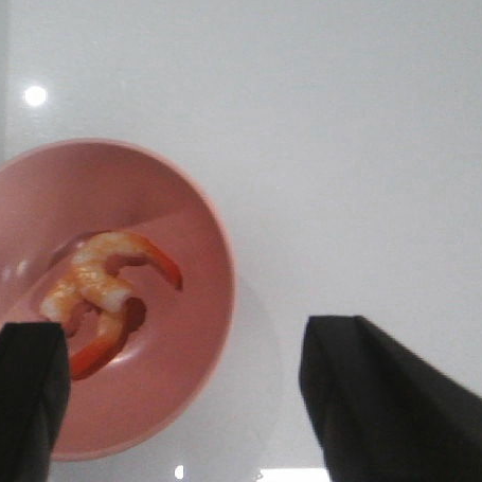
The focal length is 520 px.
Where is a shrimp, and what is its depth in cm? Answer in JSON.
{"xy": [93, 283], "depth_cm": 25.6}
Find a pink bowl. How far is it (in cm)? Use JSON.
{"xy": [65, 190], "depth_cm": 25.2}
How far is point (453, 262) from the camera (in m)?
0.276
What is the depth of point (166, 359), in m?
0.248
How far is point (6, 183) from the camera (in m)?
0.234
